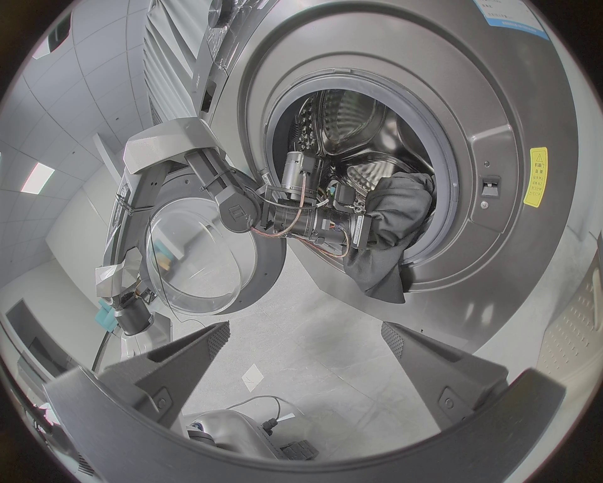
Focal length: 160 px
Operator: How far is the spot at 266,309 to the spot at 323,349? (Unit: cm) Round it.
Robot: 39
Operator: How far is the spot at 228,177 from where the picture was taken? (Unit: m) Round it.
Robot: 0.20
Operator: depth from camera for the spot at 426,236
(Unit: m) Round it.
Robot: 0.18
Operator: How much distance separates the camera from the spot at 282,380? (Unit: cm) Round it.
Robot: 46
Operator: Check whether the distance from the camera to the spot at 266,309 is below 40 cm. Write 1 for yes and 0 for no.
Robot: 0
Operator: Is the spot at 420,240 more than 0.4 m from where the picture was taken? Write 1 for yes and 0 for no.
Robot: 0
